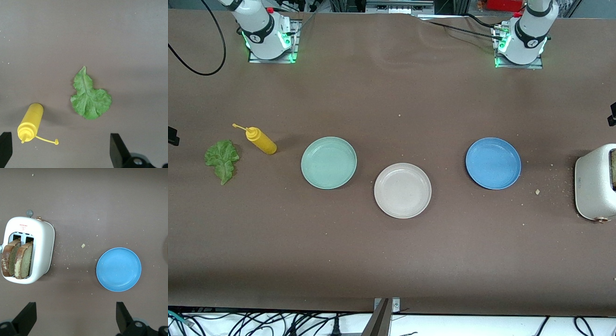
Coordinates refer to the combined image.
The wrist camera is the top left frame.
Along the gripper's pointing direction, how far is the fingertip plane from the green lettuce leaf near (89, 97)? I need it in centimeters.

35.3 cm

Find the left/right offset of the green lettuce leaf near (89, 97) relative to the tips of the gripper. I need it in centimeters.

6.3 cm to the right

